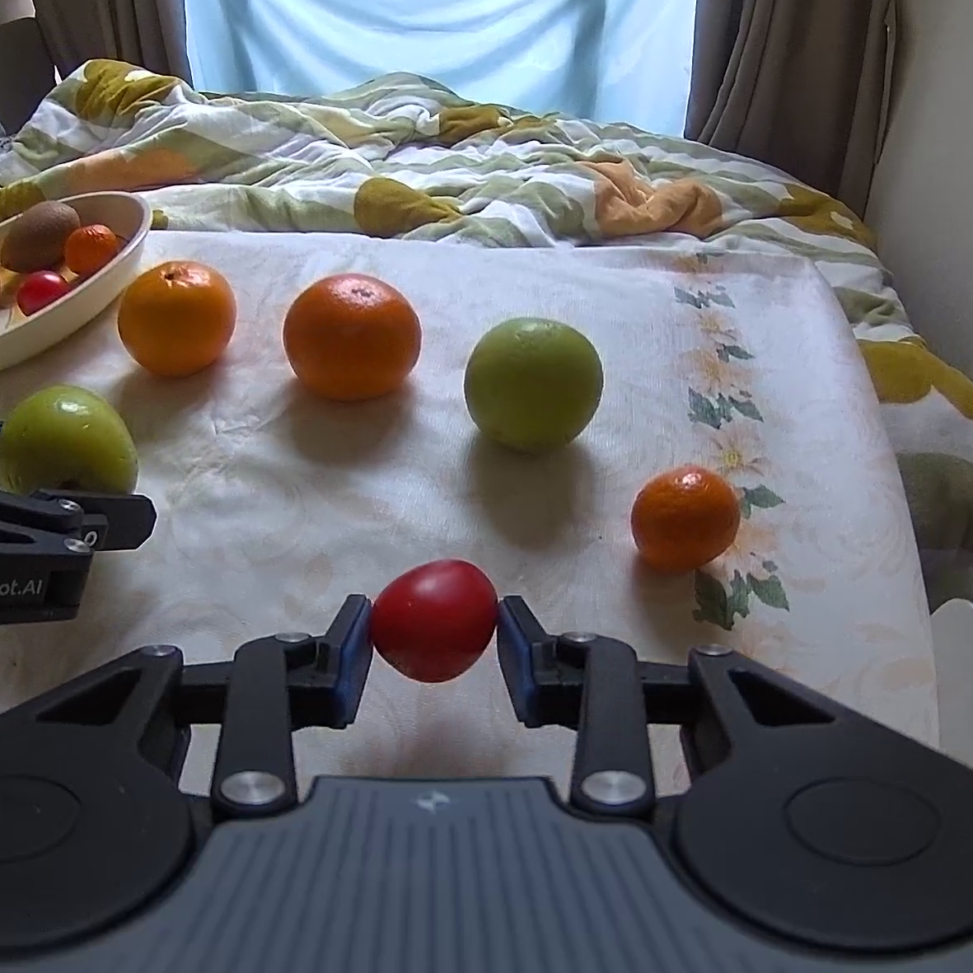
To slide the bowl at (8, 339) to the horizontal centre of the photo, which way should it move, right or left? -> right
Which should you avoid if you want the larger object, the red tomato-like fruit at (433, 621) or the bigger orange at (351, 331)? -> the red tomato-like fruit
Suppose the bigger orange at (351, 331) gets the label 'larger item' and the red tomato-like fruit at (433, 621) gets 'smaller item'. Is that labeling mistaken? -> no
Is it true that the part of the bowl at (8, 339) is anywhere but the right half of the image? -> yes
